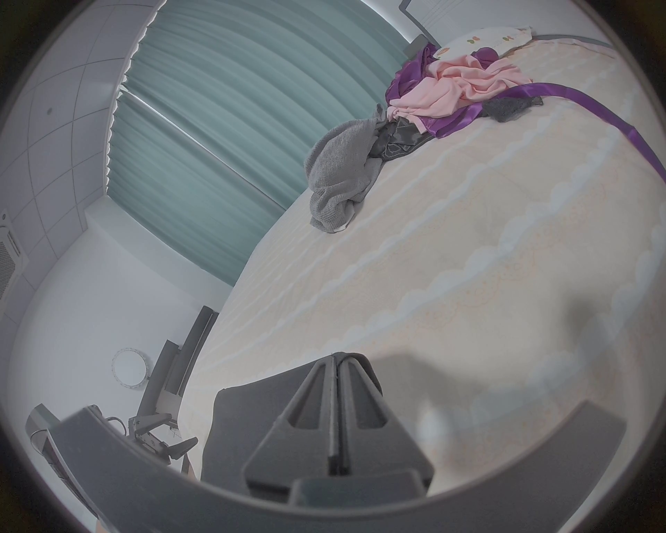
### Can you estimate how far pixel column 389, row 352 is from pixel column 220, row 249?
A) 2.44 meters
B) 19.36 meters
C) 9.70 meters
D) 4.86 meters
A

### distance camera pixel column 370, row 198
A) 0.17 meters
B) 0.27 meters
C) 0.11 meters
D) 0.07 meters
B

### how far away is pixel column 440, row 240 from the camera in this shot
A) 0.13 meters
B) 0.49 meters
C) 0.25 meters
A

### Which of pixel column 350, row 193 or pixel column 220, row 249 is the shorter distance from the camera?
A) pixel column 350, row 193
B) pixel column 220, row 249
A

### Which one is farther, camera-wise: pixel column 227, row 145 or pixel column 178, row 237?
A) pixel column 178, row 237
B) pixel column 227, row 145
A

